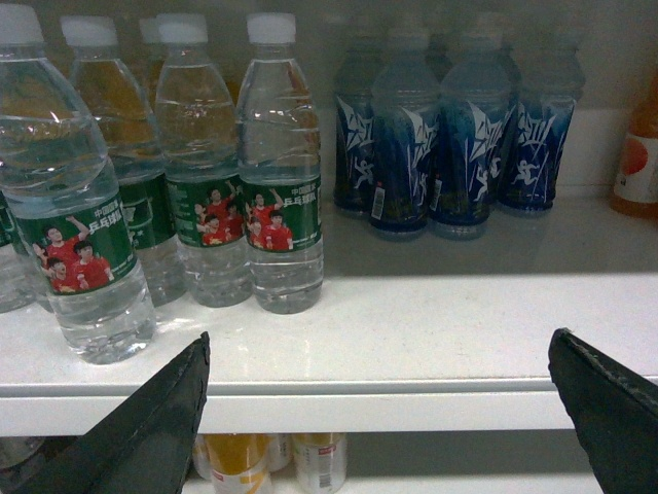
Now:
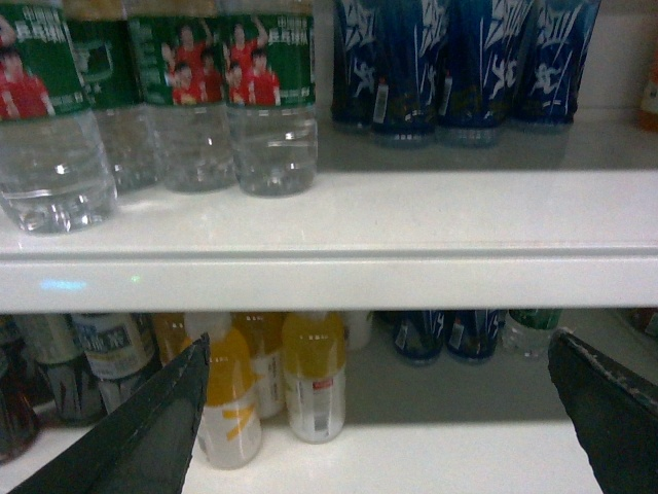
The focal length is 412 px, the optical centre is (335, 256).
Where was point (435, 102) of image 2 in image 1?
[426, 200]
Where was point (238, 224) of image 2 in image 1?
[258, 349]
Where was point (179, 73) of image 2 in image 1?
[208, 223]
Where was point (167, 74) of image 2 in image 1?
[198, 224]
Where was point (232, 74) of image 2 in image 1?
[253, 225]
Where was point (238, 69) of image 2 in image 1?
[257, 223]
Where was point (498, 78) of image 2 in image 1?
[481, 184]
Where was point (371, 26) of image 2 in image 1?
[370, 131]
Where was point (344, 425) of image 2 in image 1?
[346, 480]
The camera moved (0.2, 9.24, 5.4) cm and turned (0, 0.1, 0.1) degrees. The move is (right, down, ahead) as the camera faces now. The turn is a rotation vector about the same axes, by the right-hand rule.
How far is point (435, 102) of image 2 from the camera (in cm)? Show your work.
Match in image 1: (426, 200)
Lens distortion: small
With the camera's turn undone = (426, 200) rotated by (0, -0.1, -0.1) degrees = (425, 200)
Disparity in y = 200 - 102 = 98 px
Pixels from centre = 200 - 256 = -56 px
Depth = (focal length * move down - pixels from centre * move ahead) / disparity = (412 * 9.24 - (-56) * 5.4) / 98 = (3806.88 - (-302.4)) / 98 = 4109.28 / 98 = 41.9 cm
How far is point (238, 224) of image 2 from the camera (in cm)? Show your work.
Match in image 1: (258, 349)
Lens distortion: small
With the camera's turn undone = (258, 349) rotated by (0, -0.1, -0.1) degrees = (257, 349)
Disparity in y = 349 - 224 = 125 px
Pixels from centre = 349 - 256 = 93 px
Depth = (focal length * move down - pixels from centre * move ahead) / disparity = (412 * 9.24 - 93 * 5.4) / 125 = (3806.88 - 502.2) / 125 = 3304.68 / 125 = 26.4 cm
